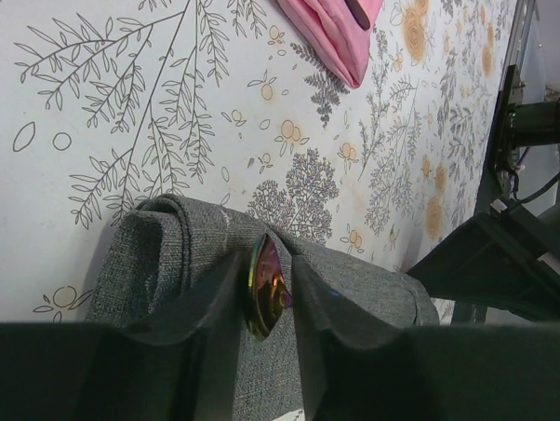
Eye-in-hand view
How long would a straight line from pixel (434,317) to pixel (399,95) be? In meters, please. Roughly is fine.
0.18 m
How far does the camera sit from pixel (304,31)? In meters, please. Roughly is fine.
0.21 m
Which is at a greater distance from the camera, pixel (102,69) or pixel (485,260)?
pixel (485,260)
Roughly how far is pixel (168,178) from pixel (304,31) in the actual scene? In meters, please. Roughly is fine.
0.12 m
Pixel (168,178): less than 0.08 m from camera?
no
Which is the far one, pixel (155,48) or pixel (434,317)?
pixel (434,317)
How far back from the lens is pixel (399,95)? In meters, please. Roughly is fine.
0.31 m
Between pixel (485,260) and pixel (102,69), what's the distance? In meters, please. Roughly is fine.
0.27 m
